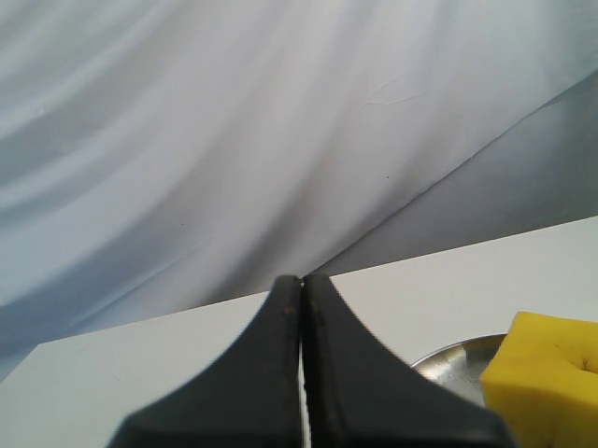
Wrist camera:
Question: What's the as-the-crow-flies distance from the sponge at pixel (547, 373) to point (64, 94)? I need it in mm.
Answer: Just about 632 mm.

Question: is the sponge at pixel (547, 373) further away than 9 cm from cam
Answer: Yep

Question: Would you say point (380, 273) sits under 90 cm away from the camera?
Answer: Yep

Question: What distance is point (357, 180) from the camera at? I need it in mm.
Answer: It's roughly 705 mm from the lens.

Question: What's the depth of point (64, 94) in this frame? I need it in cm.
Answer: About 62.0 cm.

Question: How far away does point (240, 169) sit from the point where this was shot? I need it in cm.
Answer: 68.5 cm.

